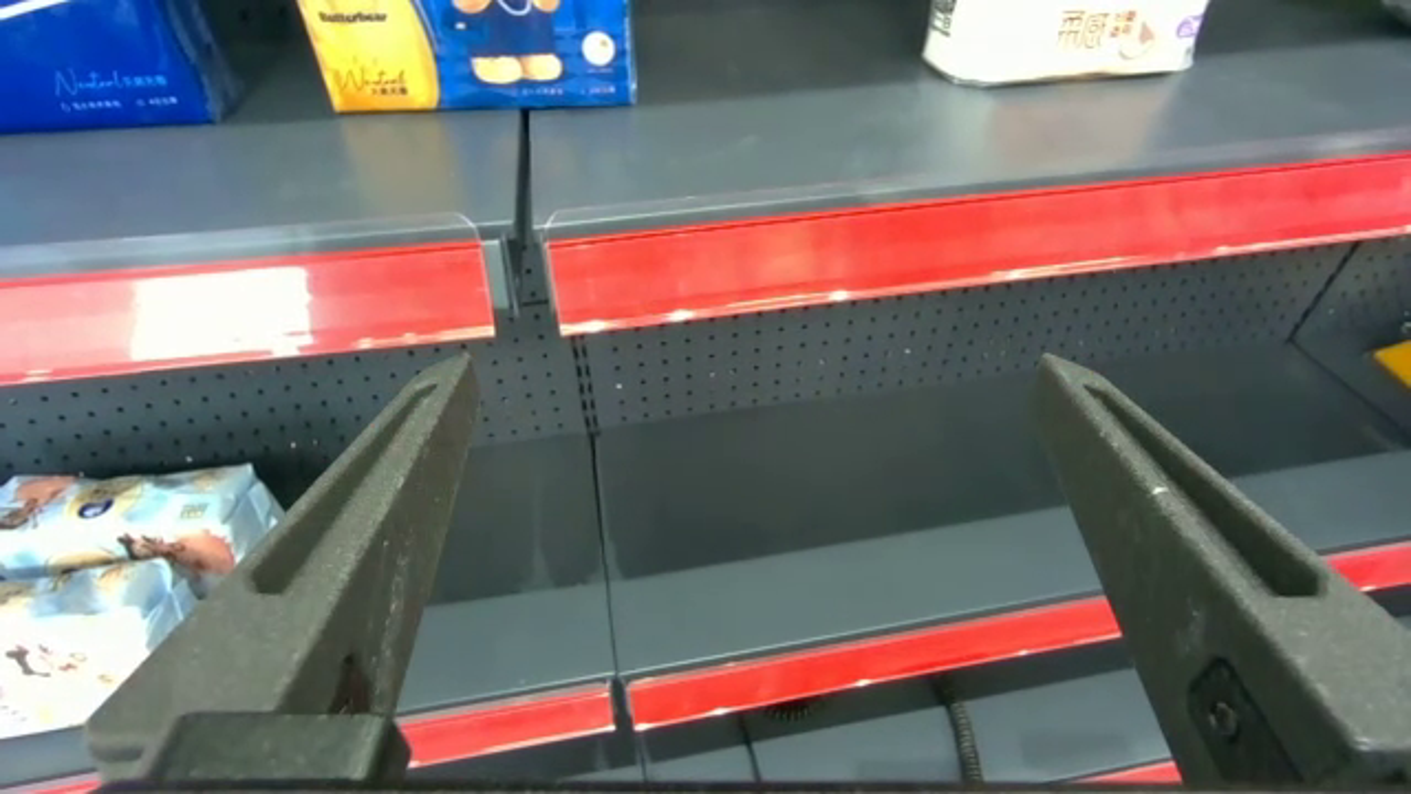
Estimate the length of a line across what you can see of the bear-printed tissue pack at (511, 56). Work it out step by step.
Real span ≈ 15.7 cm
Endpoints: (318, 56), (631, 56)
Span in the image = 631 - 318 = 313 px
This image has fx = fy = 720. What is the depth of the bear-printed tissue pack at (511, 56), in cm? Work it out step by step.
Depth = focal length * real span / span in the image = 720 * 15.7 / 313 = 36.1 cm
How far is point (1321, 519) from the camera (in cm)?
70.2
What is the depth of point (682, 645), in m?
0.60
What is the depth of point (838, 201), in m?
0.30
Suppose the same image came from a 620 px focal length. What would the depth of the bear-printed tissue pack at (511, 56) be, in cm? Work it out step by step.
Depth = focal length * real span / span in the image = 620 * 15.7 / 313 = 31.1 cm
